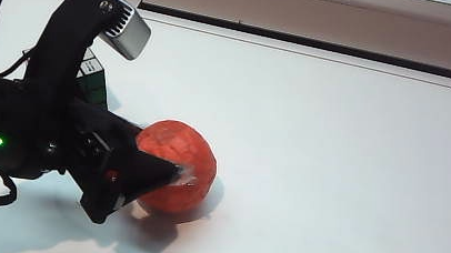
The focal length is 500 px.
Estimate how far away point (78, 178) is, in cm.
30.8
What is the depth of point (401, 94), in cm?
50.8
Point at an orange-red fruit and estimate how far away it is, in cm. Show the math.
Pixel: (173, 141)
Edge pixels: (174, 121), (180, 211)
Size in pixels = sqrt((180 - 174)^2 + (211 - 121)^2) = 90 px
True size: about 7.1 cm
Distance = focal length * true size / size in pixels = 500 * 7.1 / 90 = 39.4 cm
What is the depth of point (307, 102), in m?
0.50
